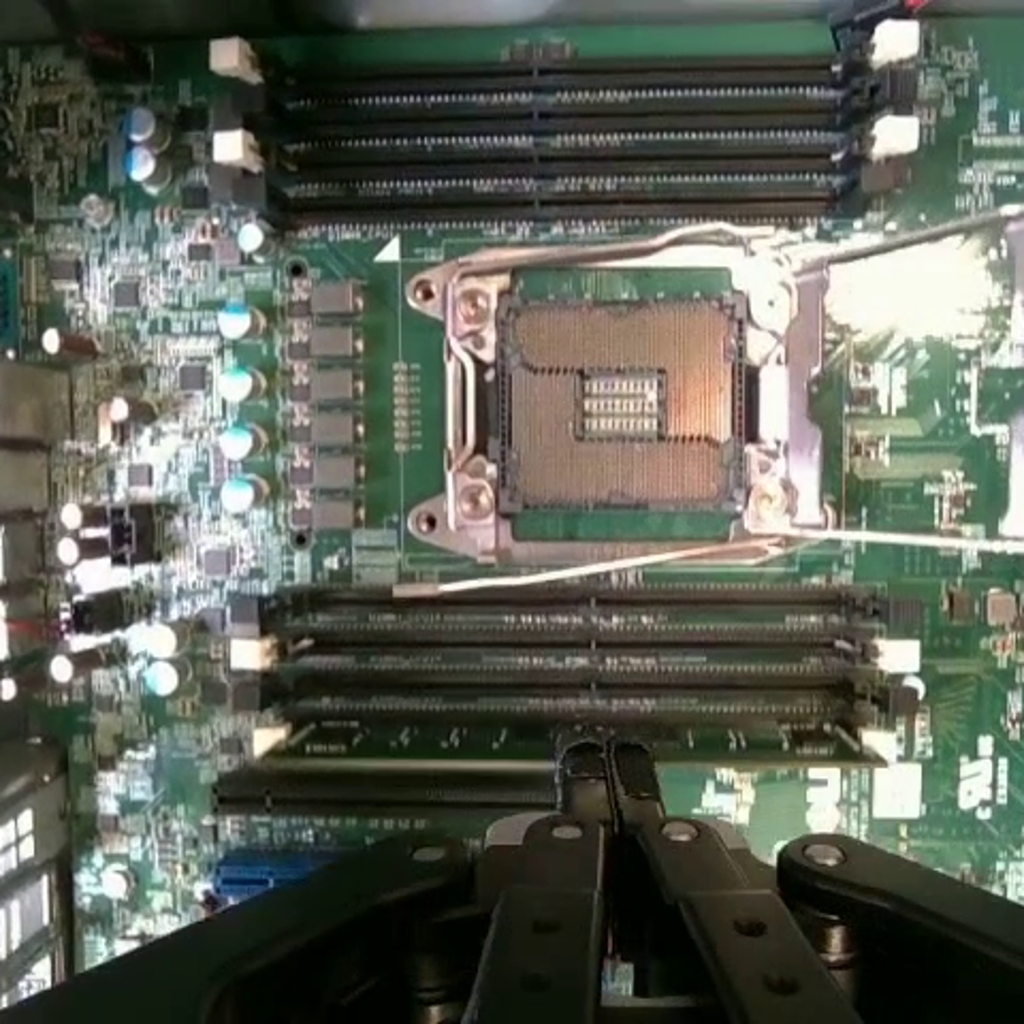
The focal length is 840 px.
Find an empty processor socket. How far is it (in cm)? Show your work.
Location: (600, 406)
Endpoints: (500, 406), (741, 403)
Apparent size = sqrt((741 - 500)**2 + (406 - 403)**2) = 241 px
Real size ~ 5.7 cm
Depth = focal length * real size / apparent size = 840 * 5.7 / 241 = 19.9 cm
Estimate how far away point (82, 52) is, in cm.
20.3
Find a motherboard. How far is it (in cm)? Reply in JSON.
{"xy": [995, 638], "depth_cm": 20.2}
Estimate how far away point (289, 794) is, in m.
0.202
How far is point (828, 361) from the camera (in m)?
0.200
